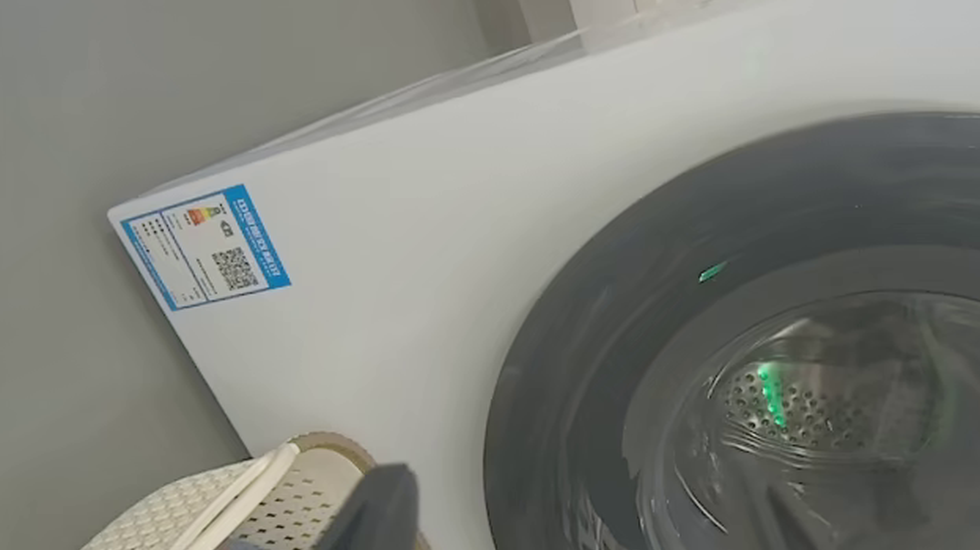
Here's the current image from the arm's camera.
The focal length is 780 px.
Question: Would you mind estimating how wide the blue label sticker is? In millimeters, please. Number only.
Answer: 62

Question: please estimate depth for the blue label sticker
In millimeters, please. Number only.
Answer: 466

